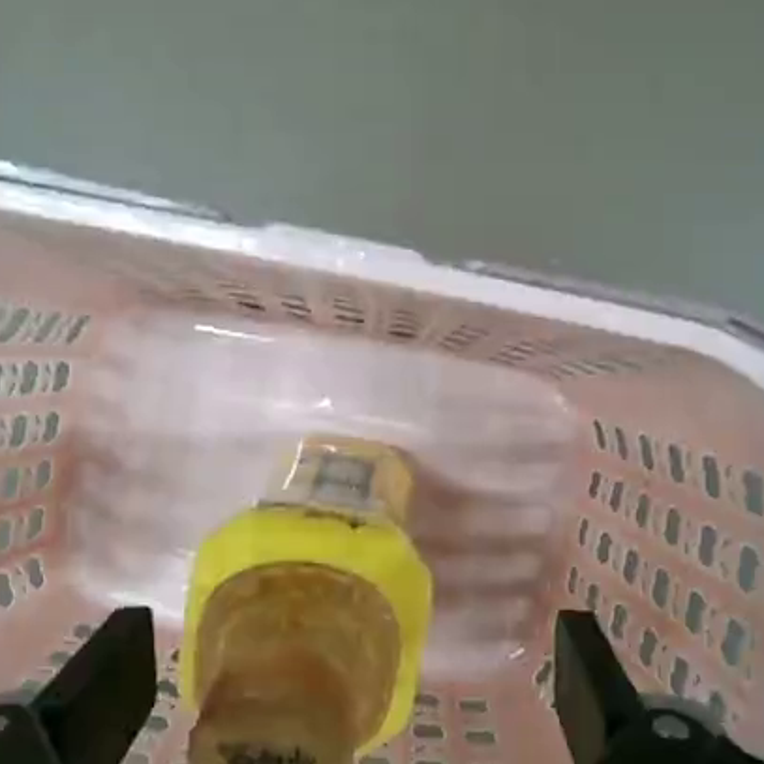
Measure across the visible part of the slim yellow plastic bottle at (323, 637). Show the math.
Physical size: about 5.7 cm
Edges: (185, 620), (420, 649)
Size in pixels = sqrt((420 - 185)^2 + (649 - 620)^2) = 237 px
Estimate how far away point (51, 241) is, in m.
0.204
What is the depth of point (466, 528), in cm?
34.7
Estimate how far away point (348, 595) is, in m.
0.165
